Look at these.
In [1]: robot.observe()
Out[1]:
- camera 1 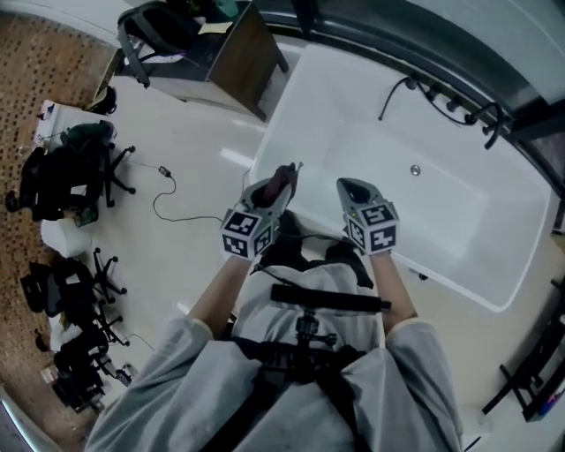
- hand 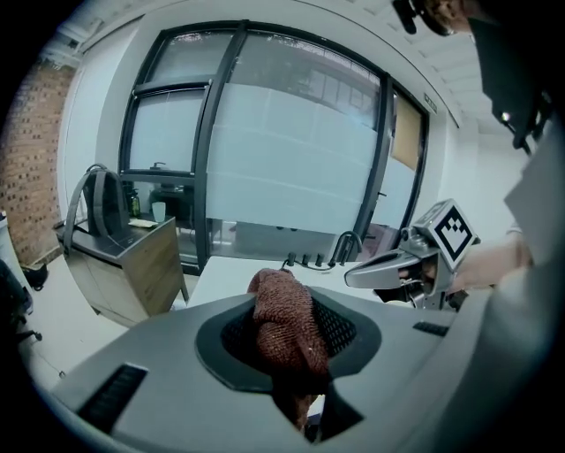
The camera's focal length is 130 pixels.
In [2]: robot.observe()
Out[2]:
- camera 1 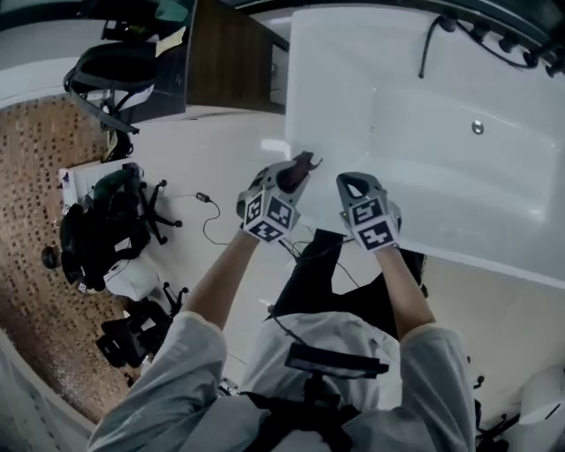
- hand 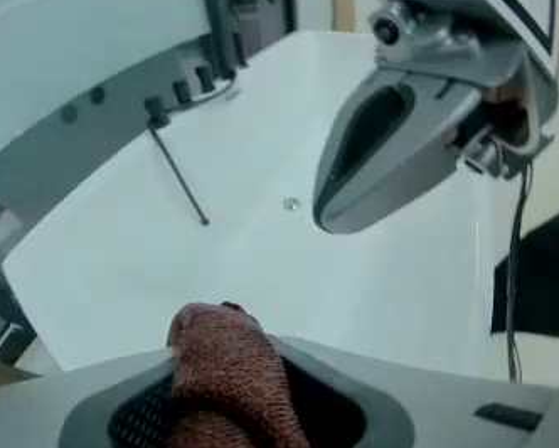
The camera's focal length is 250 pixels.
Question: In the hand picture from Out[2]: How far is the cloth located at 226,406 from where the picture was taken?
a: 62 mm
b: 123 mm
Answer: a: 62 mm

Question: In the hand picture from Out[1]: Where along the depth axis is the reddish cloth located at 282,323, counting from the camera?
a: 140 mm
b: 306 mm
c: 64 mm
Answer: c: 64 mm

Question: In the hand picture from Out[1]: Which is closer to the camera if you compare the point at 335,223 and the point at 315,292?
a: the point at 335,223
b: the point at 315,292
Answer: b: the point at 315,292

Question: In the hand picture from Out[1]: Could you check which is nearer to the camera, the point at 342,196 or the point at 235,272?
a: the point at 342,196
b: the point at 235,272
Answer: b: the point at 235,272

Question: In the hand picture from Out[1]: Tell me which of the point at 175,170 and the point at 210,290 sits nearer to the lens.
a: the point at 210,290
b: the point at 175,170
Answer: a: the point at 210,290

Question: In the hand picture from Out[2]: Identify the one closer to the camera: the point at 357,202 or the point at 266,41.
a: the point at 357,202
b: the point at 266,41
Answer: a: the point at 357,202

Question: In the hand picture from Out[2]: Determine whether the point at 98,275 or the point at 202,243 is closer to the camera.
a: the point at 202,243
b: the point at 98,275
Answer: b: the point at 98,275

